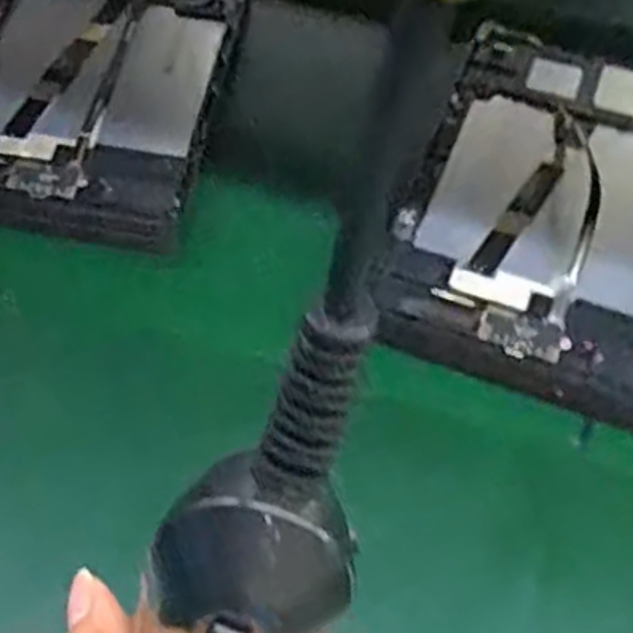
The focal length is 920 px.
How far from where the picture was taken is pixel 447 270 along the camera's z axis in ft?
1.535

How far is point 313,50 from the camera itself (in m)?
0.667

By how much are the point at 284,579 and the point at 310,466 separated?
0.022m

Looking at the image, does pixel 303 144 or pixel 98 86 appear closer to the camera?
pixel 98 86

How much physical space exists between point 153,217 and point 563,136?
8.95 inches

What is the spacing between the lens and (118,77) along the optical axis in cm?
52.0

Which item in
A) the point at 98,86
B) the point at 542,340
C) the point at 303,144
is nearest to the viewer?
the point at 542,340

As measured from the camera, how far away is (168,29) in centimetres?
55.8

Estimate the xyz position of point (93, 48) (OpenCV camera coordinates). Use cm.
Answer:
(-13.1, -15.4, 53.5)

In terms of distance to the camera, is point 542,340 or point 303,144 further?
point 303,144

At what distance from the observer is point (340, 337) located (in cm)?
12.9

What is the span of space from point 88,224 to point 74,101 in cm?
7.9

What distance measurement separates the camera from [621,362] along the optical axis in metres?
0.447

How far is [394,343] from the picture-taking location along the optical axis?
46.0 cm

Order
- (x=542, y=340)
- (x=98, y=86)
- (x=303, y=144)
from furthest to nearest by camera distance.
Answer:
(x=303, y=144) → (x=98, y=86) → (x=542, y=340)

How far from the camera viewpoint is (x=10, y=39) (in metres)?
0.545

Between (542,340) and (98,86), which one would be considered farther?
(98,86)

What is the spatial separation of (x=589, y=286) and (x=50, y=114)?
289 mm

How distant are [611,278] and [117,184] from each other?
24.5 cm

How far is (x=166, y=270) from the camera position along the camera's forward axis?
1.589ft

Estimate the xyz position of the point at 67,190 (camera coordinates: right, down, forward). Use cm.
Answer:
(-12.8, -6.4, 46.3)

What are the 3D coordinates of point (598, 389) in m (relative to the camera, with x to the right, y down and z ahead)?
(0.124, 0.035, 0.444)
